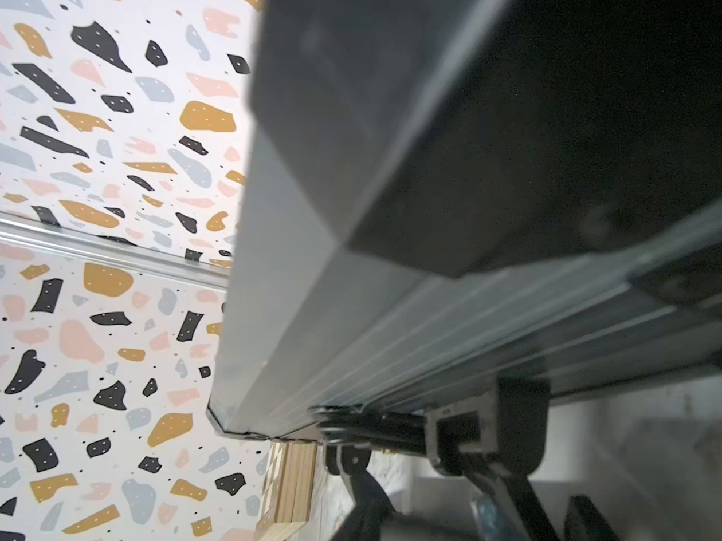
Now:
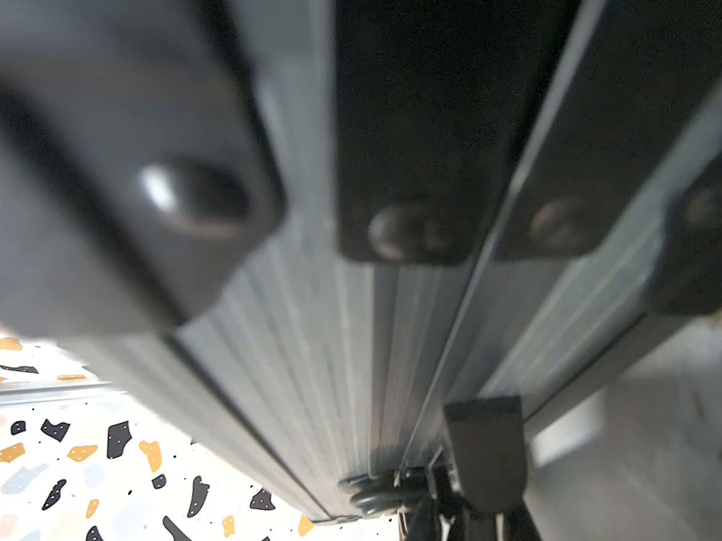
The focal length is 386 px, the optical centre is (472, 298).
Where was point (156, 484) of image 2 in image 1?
out of view
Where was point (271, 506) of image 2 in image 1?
[122, 406]
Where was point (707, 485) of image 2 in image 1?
[677, 465]
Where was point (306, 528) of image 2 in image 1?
[159, 439]
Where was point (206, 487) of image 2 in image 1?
[42, 366]
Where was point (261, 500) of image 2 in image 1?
[110, 397]
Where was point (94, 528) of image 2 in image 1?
out of view
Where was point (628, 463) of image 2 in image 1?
[602, 439]
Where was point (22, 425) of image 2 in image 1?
out of view
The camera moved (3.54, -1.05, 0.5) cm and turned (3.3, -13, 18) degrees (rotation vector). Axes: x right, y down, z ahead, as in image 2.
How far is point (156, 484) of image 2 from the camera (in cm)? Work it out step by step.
Same point in image 1: out of view, so can't triangulate
Estimated depth ≈ 67.4 cm
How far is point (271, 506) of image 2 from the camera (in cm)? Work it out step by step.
Same point in image 1: (122, 406)
Lens distortion: small, but non-square pixels can throw off triangulation
Estimated depth ≈ 69.4 cm
